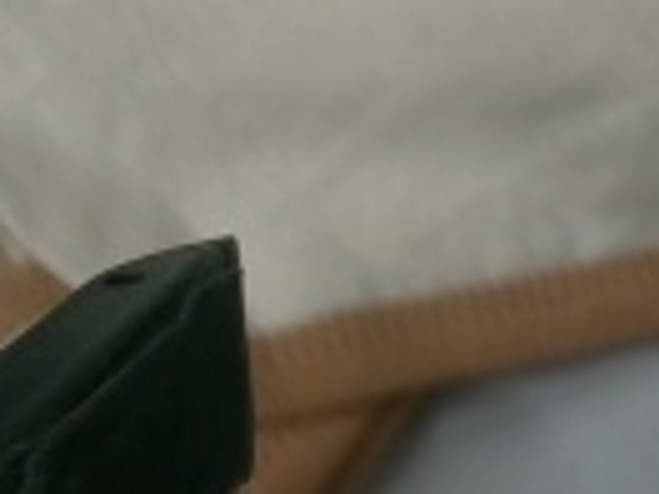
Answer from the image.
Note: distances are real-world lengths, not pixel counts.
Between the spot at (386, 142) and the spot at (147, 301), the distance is 9.6 centimeters.
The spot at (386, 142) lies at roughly 17.8 centimeters from the camera.
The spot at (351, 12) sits 19.7 centimeters from the camera.
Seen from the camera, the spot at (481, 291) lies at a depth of 15.6 centimeters.
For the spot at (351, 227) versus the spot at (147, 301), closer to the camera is the spot at (147, 301).
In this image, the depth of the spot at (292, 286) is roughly 16.8 centimeters.
